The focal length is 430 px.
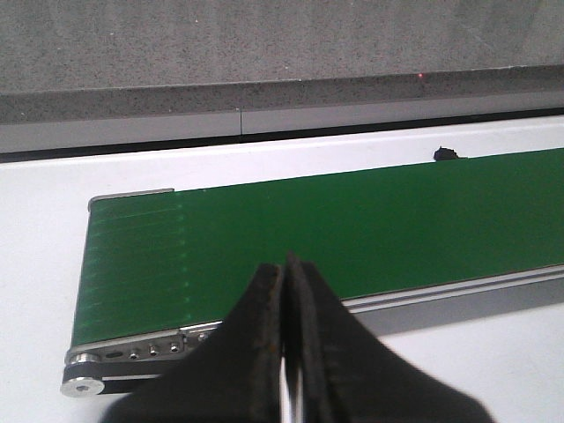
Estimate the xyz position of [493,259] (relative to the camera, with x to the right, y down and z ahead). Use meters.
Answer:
(0.182, 0.058, 0.376)

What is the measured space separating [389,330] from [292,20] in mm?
444

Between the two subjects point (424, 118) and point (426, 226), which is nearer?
point (426, 226)

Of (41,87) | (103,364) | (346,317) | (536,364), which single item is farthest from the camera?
(41,87)

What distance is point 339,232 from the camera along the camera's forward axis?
15.53 inches

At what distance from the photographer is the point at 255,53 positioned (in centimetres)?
58.7

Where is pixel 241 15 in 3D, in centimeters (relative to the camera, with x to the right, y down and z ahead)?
(-5.7, -24.7, 60.8)

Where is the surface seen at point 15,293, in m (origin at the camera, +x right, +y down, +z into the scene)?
(-0.251, 0.096, 0.408)

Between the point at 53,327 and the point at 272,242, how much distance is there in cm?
20.9

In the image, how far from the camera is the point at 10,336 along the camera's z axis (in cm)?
37.8

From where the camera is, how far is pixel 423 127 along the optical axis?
64.3 cm

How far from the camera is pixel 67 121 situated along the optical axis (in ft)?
1.724

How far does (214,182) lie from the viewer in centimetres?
53.5

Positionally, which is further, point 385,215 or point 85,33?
point 85,33

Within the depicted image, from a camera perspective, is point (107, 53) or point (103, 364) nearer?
point (103, 364)

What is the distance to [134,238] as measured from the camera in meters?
0.379

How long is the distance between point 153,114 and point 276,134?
0.549 ft

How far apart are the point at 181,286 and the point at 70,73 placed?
0.331 metres

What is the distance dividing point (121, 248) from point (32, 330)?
0.367ft

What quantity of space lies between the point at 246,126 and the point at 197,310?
1.033 ft

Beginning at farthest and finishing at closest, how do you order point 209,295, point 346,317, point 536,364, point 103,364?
point 536,364 → point 209,295 → point 103,364 → point 346,317

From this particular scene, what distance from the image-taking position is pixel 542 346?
392mm

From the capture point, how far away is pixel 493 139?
2.051 ft
